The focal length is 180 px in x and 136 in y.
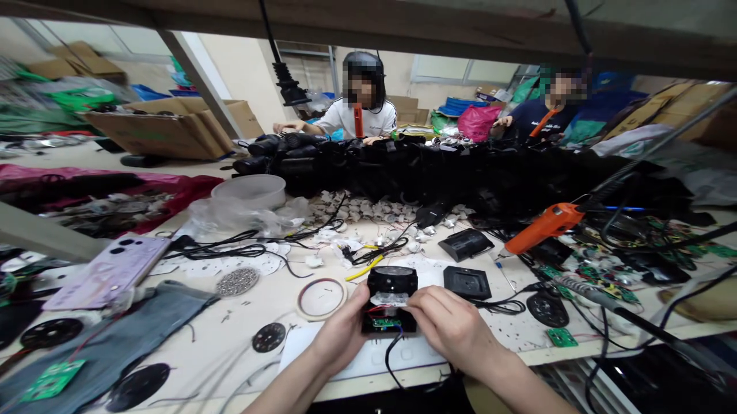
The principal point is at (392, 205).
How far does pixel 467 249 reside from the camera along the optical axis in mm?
434

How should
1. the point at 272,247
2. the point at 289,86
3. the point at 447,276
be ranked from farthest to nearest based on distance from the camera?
the point at 272,247
the point at 447,276
the point at 289,86

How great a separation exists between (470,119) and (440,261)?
2.38 meters

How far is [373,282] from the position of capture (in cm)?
26.2

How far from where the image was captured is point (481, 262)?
444mm

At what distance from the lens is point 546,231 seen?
0.29 meters

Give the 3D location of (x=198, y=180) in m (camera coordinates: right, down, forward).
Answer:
(-0.581, -0.100, 0.547)

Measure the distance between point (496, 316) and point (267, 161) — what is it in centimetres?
90.1

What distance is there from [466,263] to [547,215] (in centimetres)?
23.3

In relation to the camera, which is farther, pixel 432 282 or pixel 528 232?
pixel 432 282

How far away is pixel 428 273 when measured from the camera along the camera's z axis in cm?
40.8

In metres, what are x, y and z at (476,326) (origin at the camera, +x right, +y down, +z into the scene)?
(0.091, 0.174, 0.197)

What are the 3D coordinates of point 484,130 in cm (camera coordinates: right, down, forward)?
(111.4, -120.4, 220.4)

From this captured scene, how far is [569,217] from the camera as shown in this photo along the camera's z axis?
25.7cm

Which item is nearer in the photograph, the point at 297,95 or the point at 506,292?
the point at 297,95

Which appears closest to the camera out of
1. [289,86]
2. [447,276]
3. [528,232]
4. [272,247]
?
[289,86]

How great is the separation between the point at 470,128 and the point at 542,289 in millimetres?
2383

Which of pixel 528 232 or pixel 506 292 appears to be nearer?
pixel 528 232

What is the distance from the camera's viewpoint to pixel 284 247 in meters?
0.43

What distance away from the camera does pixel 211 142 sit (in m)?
0.73

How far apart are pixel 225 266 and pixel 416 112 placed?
10.043 ft

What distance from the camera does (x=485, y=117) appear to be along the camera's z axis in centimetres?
205.0

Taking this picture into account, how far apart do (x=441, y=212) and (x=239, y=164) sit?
719 mm
